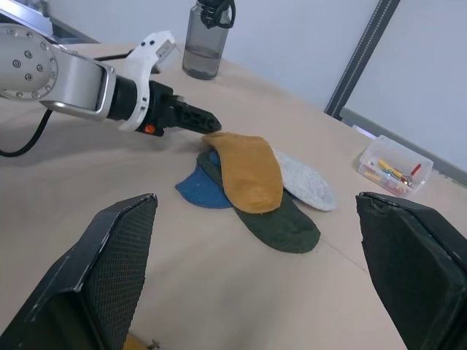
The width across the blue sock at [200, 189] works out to 2.1 inches.
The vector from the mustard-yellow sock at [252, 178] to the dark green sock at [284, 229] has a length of 2.8 inches.
